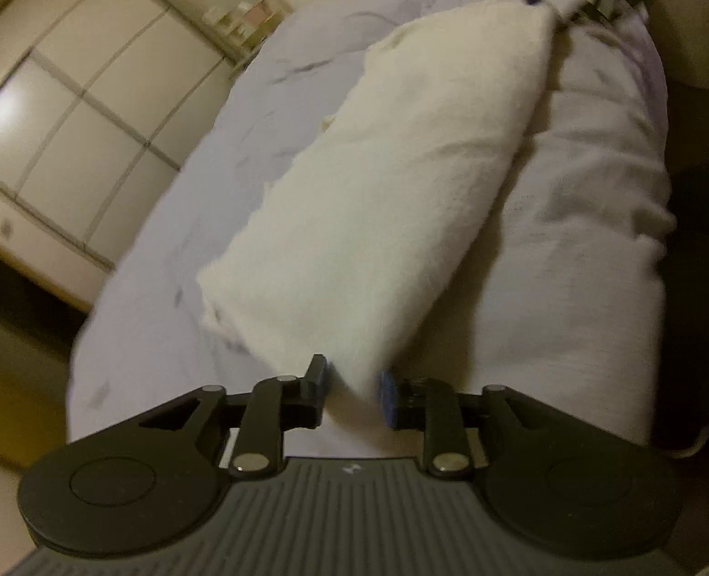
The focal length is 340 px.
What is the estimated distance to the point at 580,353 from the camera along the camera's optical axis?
11.1cm

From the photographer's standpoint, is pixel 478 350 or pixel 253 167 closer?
pixel 478 350

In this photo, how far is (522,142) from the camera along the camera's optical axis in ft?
0.566

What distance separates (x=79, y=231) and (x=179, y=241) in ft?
5.555

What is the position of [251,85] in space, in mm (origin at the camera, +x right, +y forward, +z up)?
(-334, 925, 656)

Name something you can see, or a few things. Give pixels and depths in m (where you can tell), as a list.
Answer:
- cream fleece garment [381,197]
- rumpled pale duvet [587,247]: 0.128 m
- lavender-sheeted bed [184,274]: 0.441 m

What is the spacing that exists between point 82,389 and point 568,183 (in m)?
0.992

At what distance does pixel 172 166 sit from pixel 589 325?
7.623 ft

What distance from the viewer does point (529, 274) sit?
5.54 inches

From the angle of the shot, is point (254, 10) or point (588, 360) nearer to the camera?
point (588, 360)

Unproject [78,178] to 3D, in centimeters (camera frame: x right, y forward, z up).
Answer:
(-166.2, 146.5, 65.7)

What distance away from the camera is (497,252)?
6.14 inches

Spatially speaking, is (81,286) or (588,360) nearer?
(588,360)

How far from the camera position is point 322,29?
25.53 inches

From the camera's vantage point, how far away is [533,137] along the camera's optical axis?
6.75 inches

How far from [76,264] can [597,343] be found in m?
2.291

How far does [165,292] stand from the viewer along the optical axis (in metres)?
0.467

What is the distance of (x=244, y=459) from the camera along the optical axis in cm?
6.3
